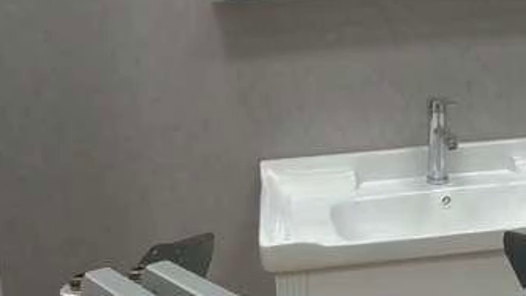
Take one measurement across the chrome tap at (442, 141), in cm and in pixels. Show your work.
Actual size: about 19.2 cm
Edges: (441, 184), (443, 99)
Size in pixels = sqrt((443 - 441)^2 + (184 - 99)^2) = 85 px
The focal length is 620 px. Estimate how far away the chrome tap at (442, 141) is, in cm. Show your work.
Distance from the camera = focal length * actual size / size in pixels = 620 * 19.2 / 85 = 140.0 cm
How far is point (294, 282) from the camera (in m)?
0.973
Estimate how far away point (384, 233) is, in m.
1.295
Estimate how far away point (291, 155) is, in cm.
141.2
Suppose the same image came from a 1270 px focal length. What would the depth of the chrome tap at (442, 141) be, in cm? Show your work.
Distance from the camera = focal length * actual size / size in pixels = 1270 * 19.2 / 85 = 286.9 cm
